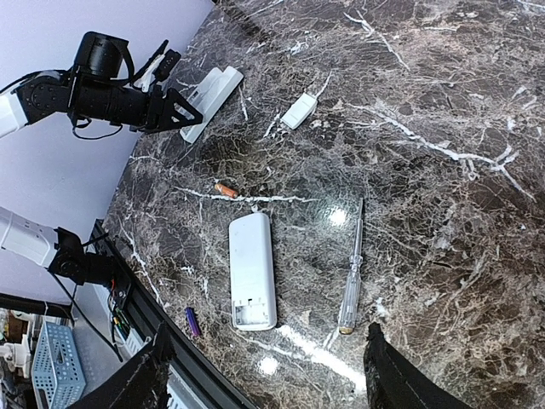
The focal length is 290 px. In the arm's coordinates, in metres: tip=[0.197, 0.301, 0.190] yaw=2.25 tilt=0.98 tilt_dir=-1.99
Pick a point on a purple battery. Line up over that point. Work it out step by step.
Purple battery: pixel (190, 313)
Where the gripper would land: (382, 325)
Offset right in the picture: about -0.254 m
Offset up in the picture: about 0.017 m
Picture right, in the arm's axes = (cos(yaw), sin(yaw)) = (cos(2.25), sin(2.25)) = (-0.628, 0.778)
Picture up, in the arm's axes = (-sin(yaw), cos(yaw)) = (-0.778, -0.628)
Move = offset right * picture right + offset up * picture up = -0.254 * (-0.628, 0.778) + 0.017 * (-0.778, -0.628) = (0.146, -0.208) m
Goal = tip + move = (0.197, 0.301) + (0.146, -0.208) = (0.343, 0.093) m
Distance to move = sqrt(0.146^2 + (-0.208)^2) = 0.254 m
Lined up already (within 0.02 m)? 0.254 >= 0.02, so no
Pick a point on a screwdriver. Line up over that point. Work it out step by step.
Screwdriver: pixel (349, 307)
Where the gripper would land: (382, 325)
Offset right in the picture: about -0.028 m
Offset up in the picture: about 0.019 m
Picture right, in the arm's axes = (cos(yaw), sin(yaw)) = (cos(2.25), sin(2.25)) = (-0.628, 0.778)
Picture up, in the arm's axes = (-sin(yaw), cos(yaw)) = (-0.778, -0.628)
Move = offset right * picture right + offset up * picture up = -0.028 * (-0.628, 0.778) + 0.019 * (-0.778, -0.628) = (0.003, -0.034) m
Goal = tip + move = (0.197, 0.301) + (0.003, -0.034) = (0.200, 0.267) m
Distance to move = sqrt(0.003^2 + (-0.034)^2) = 0.034 m
Lined up already (within 0.02 m)? 0.034 >= 0.02, so no
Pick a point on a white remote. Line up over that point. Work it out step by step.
White remote: pixel (250, 244)
Where the gripper would land: (382, 325)
Offset right in the picture: about -0.137 m
Offset up in the picture: about 0.095 m
Picture right, in the arm's axes = (cos(yaw), sin(yaw)) = (cos(2.25), sin(2.25)) = (-0.628, 0.778)
Picture up, in the arm's axes = (-sin(yaw), cos(yaw)) = (-0.778, -0.628)
Move = offset right * picture right + offset up * picture up = -0.137 * (-0.628, 0.778) + 0.095 * (-0.778, -0.628) = (0.012, -0.166) m
Goal = tip + move = (0.197, 0.301) + (0.012, -0.166) = (0.209, 0.135) m
Distance to move = sqrt(0.012^2 + (-0.166)^2) = 0.166 m
Lined up already (within 0.02 m)? 0.166 >= 0.02, so no
